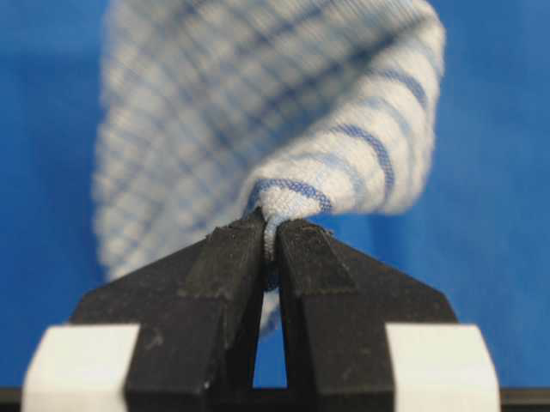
What distance is there between the point at (x=460, y=145) and the point at (x=37, y=92)? (in cm) Reply in plain English. The distance from the point at (x=460, y=145) to the point at (x=37, y=92) is 28.8cm.
What distance is there between the point at (x=372, y=348) and the point at (x=376, y=339)? (in cm) Reply in plain English. The distance from the point at (x=372, y=348) to the point at (x=376, y=339) is 0.4cm.
What distance is there between the point at (x=21, y=93) and the point at (x=477, y=108)? (in cm) Reply in plain English. The distance from the point at (x=21, y=93) to the point at (x=477, y=108) is 31.1cm.
am i right that the point at (x=460, y=145) is further from camera than the point at (x=372, y=348) yes
